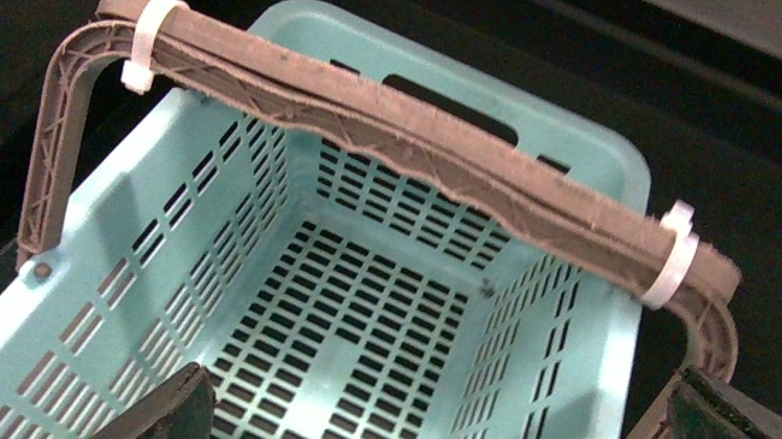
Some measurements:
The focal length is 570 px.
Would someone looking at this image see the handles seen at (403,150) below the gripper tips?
No.
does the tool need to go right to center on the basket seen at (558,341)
Yes.
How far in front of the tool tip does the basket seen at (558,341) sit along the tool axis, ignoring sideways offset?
199 millimetres.
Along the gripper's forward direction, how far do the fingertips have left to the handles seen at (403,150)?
126 millimetres.
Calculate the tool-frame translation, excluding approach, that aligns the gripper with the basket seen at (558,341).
Right: 98 millimetres and down: 147 millimetres.
